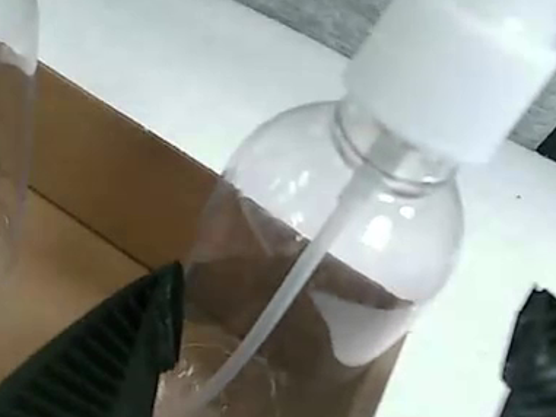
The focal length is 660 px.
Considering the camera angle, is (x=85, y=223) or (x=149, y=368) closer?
(x=149, y=368)

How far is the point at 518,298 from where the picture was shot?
247mm

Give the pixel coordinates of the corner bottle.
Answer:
[394, 207]

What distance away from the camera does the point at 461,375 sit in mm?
217

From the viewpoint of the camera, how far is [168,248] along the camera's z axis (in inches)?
7.28

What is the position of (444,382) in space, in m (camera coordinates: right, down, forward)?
(0.052, 0.055, 0.213)

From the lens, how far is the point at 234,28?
28.4 centimetres

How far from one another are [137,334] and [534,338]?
6.3 cm

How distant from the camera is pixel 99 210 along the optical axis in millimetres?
189

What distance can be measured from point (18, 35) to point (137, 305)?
5.5 centimetres

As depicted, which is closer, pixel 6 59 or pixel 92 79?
pixel 6 59

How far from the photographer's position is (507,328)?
0.775 feet

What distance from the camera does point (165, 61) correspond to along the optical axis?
257 millimetres

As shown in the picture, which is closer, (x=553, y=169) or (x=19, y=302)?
(x=19, y=302)

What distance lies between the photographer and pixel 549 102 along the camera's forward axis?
0.894 feet

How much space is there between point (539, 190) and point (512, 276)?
0.055m

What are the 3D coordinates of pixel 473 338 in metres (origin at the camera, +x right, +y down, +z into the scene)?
(0.066, 0.044, 0.228)

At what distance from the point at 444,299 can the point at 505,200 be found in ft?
0.219
